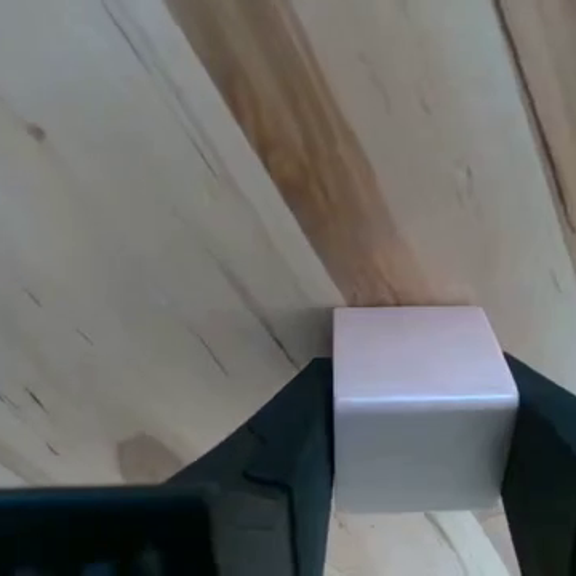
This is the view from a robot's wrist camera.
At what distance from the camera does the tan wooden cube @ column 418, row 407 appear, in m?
That's 0.083 meters.
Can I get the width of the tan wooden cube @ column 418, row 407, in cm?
My estimate is 2.9 centimeters.
